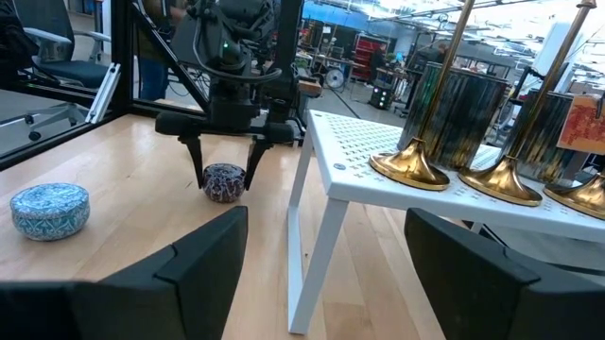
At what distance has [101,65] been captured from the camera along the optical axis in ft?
8.244

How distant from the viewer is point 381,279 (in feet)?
1.179

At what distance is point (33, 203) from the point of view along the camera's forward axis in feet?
0.964

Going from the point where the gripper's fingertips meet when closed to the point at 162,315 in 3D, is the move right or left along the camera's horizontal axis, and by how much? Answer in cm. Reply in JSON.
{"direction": "left", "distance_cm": 3.5}

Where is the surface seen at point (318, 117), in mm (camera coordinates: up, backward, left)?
(64, -382, -20)

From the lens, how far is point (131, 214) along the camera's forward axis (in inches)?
14.58

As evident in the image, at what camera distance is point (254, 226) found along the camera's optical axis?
405 millimetres

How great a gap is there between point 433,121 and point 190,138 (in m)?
0.297

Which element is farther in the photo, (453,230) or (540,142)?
(540,142)

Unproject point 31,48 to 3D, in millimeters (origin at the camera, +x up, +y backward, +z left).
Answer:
(268, -677, 602)

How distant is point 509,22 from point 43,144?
161.80 inches

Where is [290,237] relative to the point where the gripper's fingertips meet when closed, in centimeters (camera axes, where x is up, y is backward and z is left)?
(-7.0, -28.9, 2.6)

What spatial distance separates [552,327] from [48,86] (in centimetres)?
93.1

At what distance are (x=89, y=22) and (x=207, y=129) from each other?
5358mm

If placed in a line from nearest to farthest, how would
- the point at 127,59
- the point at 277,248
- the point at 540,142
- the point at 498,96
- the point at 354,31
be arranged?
the point at 498,96, the point at 540,142, the point at 277,248, the point at 127,59, the point at 354,31

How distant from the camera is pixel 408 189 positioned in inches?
8.71

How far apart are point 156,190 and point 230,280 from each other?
0.392m

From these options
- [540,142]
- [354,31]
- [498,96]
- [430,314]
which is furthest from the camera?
[354,31]

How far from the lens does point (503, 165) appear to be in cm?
26.0

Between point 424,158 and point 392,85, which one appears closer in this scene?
point 424,158

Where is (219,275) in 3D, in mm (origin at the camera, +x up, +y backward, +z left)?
(-28, -80, 22)

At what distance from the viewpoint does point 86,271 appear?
0.281 meters

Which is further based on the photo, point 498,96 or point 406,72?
point 406,72

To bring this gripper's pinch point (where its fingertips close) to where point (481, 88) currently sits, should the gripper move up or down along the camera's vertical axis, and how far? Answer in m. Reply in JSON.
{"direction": "up", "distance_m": 0.084}

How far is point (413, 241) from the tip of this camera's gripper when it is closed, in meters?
0.028

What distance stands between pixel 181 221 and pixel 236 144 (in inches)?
12.34

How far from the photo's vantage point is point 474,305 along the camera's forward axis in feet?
0.233
